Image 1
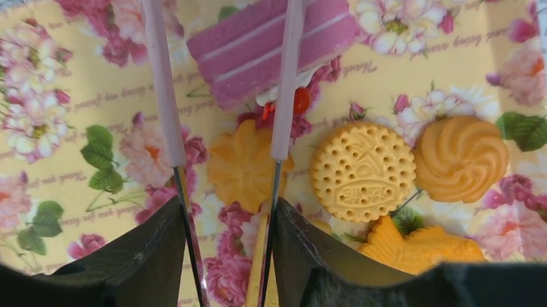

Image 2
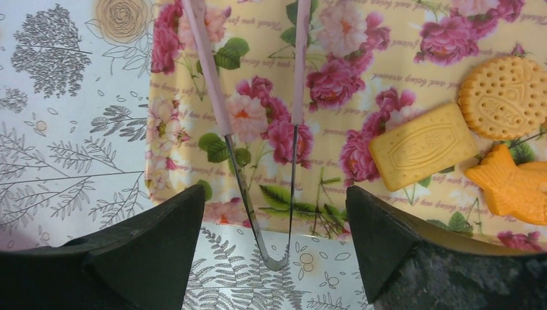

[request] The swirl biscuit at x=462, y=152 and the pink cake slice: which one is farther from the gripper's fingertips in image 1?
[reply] swirl biscuit
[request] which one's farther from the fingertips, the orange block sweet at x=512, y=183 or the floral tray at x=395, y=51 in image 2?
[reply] orange block sweet
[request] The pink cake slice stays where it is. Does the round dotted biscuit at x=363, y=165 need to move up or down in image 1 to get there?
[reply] up
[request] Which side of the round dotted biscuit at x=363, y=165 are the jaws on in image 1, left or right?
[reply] left
